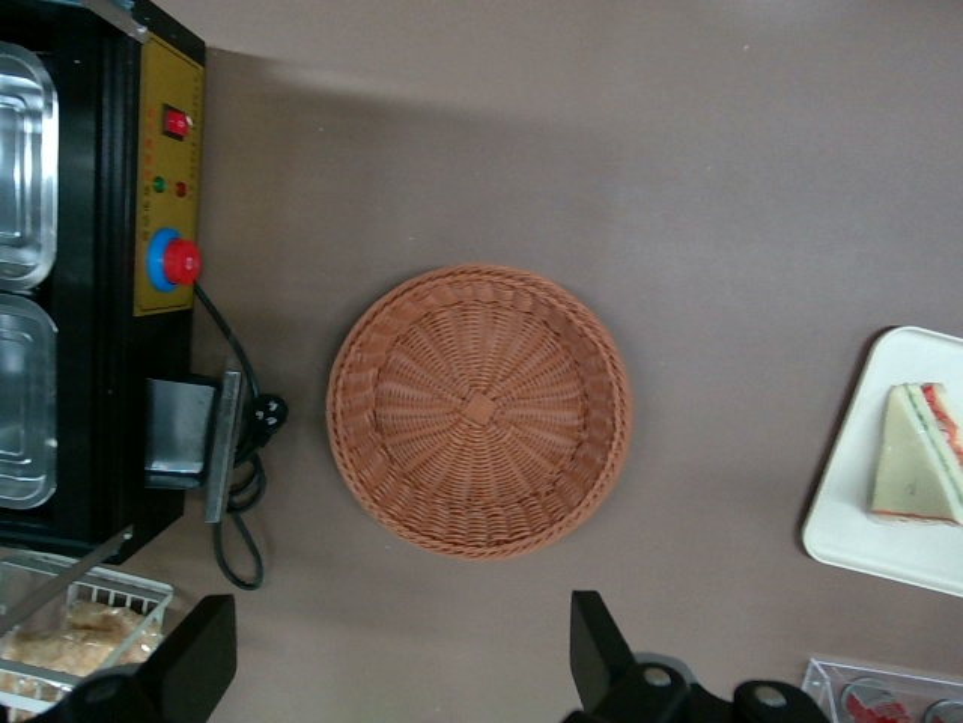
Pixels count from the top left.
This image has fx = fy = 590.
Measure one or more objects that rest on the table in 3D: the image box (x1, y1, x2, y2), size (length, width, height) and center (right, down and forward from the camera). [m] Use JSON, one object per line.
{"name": "round wicker basket", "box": [327, 265, 630, 559], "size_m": [0.281, 0.279, 0.055], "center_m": [-0.003, 0.050, 0.583]}

